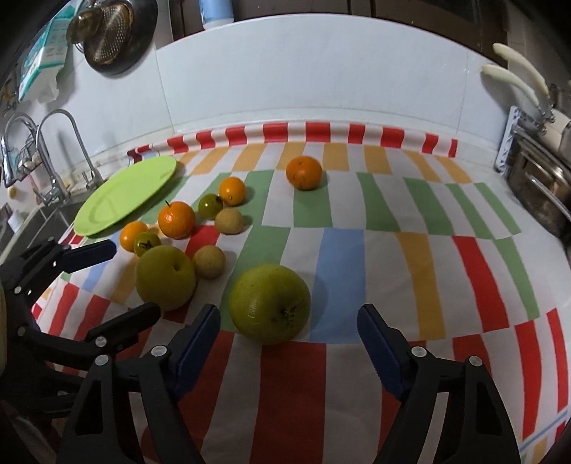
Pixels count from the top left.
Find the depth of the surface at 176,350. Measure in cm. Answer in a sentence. From where the picture was taken, the surface at 176,350 is about 7.0 cm away.
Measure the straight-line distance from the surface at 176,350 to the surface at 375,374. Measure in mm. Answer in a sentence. Taking depth into account, the surface at 176,350 and the surface at 375,374 are 115 mm apart.
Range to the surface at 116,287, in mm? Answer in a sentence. The surface at 116,287 has a depth from the camera of 172 mm.
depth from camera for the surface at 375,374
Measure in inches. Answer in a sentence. The camera is separated from the surface at 375,374 by 4.5 in.
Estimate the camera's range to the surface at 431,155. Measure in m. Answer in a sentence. The surface at 431,155 is at a depth of 0.324 m.
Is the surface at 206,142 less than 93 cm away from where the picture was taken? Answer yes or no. yes
